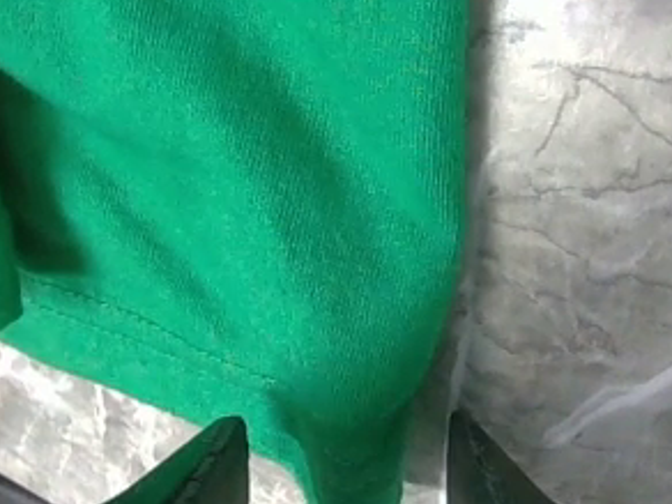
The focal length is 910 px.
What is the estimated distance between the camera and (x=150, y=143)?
13.8 cm

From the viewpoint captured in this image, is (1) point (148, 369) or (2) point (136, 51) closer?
(2) point (136, 51)

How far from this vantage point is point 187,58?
0.416 feet

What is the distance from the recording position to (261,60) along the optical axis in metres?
0.12

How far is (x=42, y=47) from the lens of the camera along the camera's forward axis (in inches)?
5.41

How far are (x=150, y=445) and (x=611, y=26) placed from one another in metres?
0.14

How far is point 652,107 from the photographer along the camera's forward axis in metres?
0.10

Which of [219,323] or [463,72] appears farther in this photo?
[219,323]

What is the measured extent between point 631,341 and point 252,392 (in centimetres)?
6.8

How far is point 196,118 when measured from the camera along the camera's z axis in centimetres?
13.0

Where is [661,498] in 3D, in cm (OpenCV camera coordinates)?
(4.9, 3.7, 13.2)

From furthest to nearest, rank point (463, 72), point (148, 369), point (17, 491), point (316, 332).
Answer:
point (17, 491) → point (148, 369) → point (316, 332) → point (463, 72)

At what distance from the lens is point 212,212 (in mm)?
140

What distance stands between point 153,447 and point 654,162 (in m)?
0.13

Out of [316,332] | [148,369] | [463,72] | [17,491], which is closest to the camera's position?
[463,72]

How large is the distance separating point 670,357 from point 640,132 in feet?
0.11

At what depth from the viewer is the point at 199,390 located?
0.551 ft

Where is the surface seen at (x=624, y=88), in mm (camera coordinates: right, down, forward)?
(33, -19, 105)

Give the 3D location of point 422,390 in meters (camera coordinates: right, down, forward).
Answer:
(0.014, 0.023, 0.147)

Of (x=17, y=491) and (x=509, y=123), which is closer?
(x=509, y=123)

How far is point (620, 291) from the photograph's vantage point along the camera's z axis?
11.8 centimetres

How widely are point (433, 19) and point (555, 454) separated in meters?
0.07

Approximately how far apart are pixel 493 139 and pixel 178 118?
4.5cm
